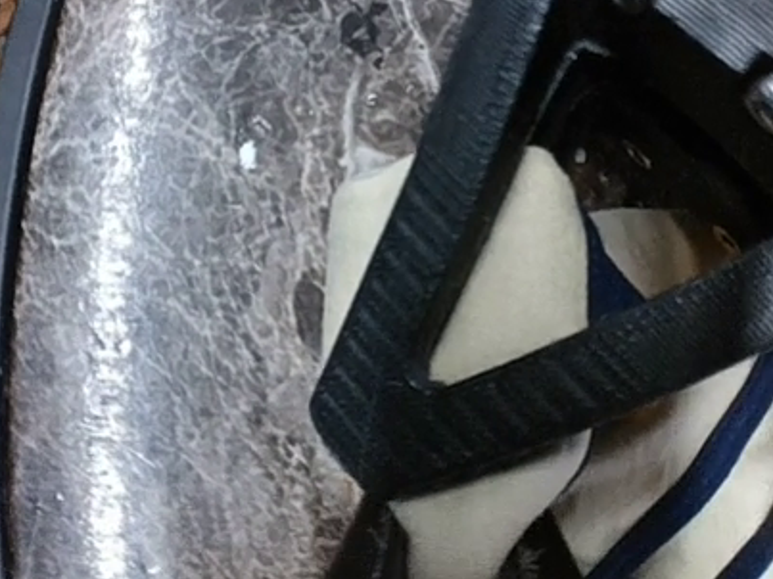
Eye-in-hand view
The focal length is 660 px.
Q1. How far back from the lens is the underwear @ column 693, row 449, in centimeters? Roughly is fine. Leave out the unit.
A1. 10

Q2. Should the TCP slide left or right to align with the underwear @ column 693, row 449?
A2. right

